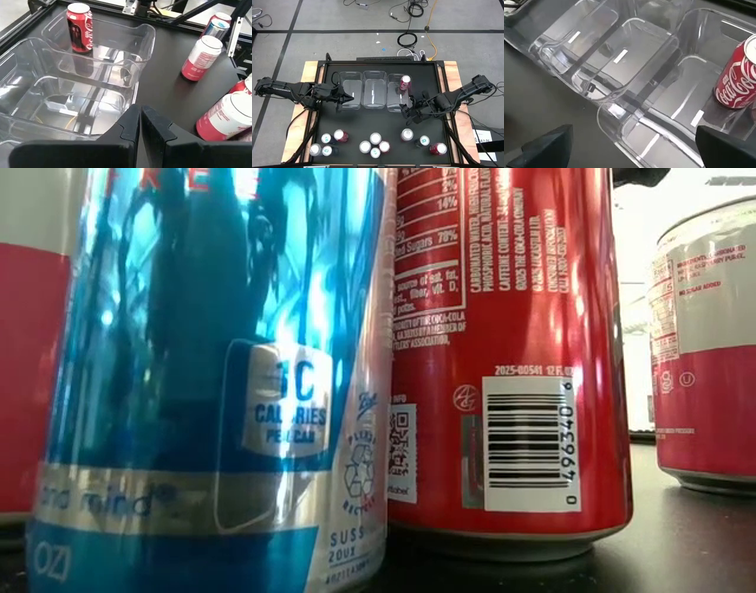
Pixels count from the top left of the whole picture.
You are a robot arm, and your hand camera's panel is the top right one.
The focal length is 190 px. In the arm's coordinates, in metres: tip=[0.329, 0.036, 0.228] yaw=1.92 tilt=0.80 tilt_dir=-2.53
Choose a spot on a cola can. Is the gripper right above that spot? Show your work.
Cola can: at (755, 70)
Going straight down, the gripper lands at: (658, 163)
Offset right in the picture ≈ 0.131 m
Offset up in the picture ≈ 0.097 m
Picture right, in the arm's axes = (cos(yaw), sin(yaw)) = (cos(1.92), sin(1.92)) = (-0.342, 0.940)
Picture up, in the arm's axes = (-sin(yaw), cos(yaw)) = (-0.940, -0.342)
Move = offset right × picture right + offset up × picture up = 0.131 × (-0.342, 0.940) + 0.097 × (-0.940, -0.342) = (-0.136, 0.090) m
Target = tip + move = (0.329, 0.036) + (-0.136, 0.090) = (0.193, 0.126) m
Length of the move = √((-0.136)² + 0.090²) = 0.163 m
Lined up (within 0.02 m)? 0.163 ≥ 0.02, so no
